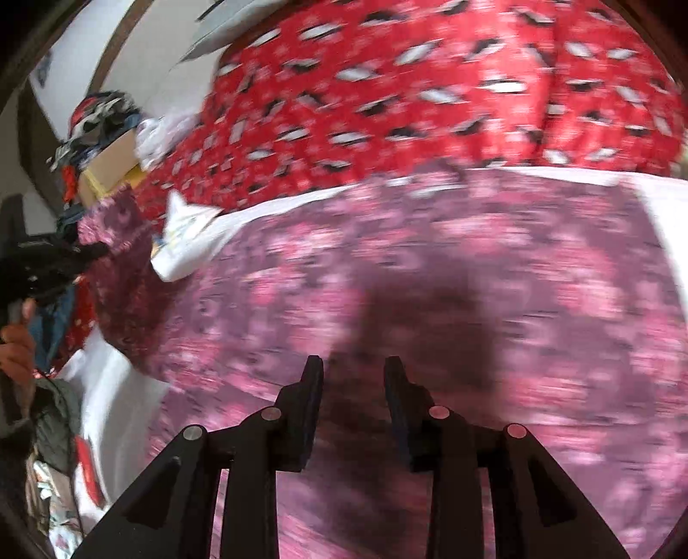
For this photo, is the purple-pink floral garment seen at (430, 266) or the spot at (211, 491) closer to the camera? the spot at (211, 491)
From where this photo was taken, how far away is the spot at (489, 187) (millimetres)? 172 mm
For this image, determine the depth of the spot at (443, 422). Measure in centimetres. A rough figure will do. 7 cm
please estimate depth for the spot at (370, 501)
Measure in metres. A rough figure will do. 0.09 m
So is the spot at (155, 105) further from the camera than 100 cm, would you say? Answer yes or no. no
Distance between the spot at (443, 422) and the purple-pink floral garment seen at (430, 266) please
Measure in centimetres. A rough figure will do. 11 cm
